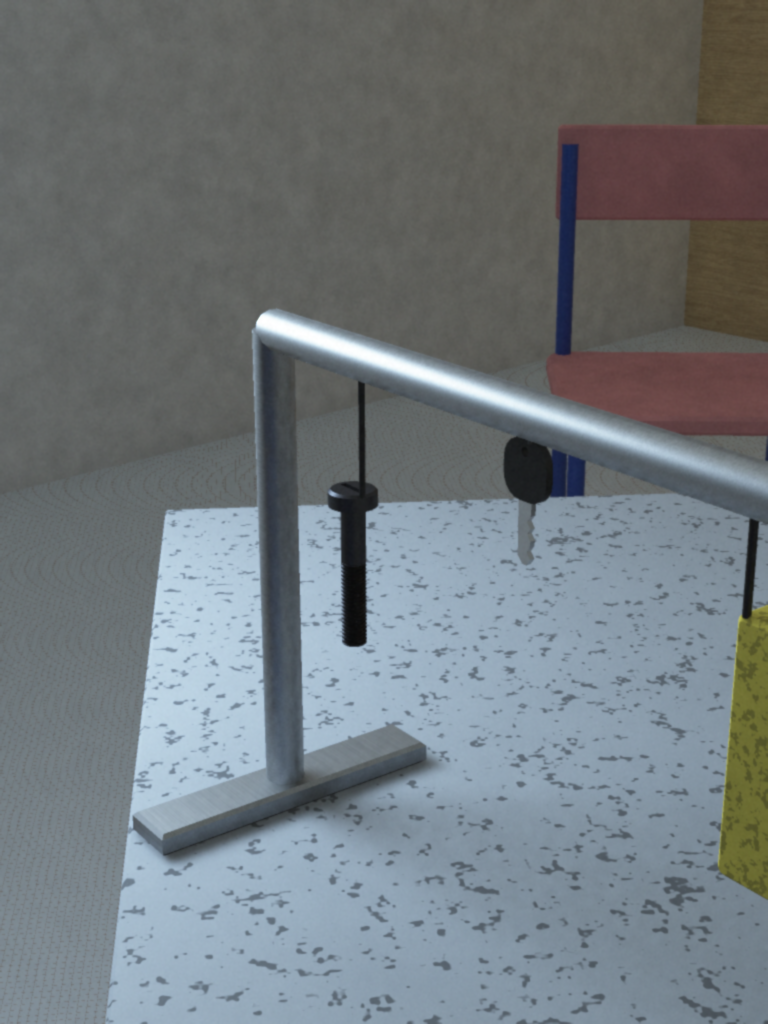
[INFO] measured depth of the bolt seen at (353, 556): 714 mm
[INFO] depth at the key seen at (527, 486): 607 mm
[INFO] camera distance difference point (7, 522) vs point (337, 869): 2566 mm
[INFO] point (392, 881) depth value: 740 mm
[INFO] camera range to point (63, 913): 1964 mm
[INFO] depth at point (268, 562): 763 mm
[INFO] depth to point (3, 783): 2273 mm
[INFO] point (750, 819) z-depth: 543 mm
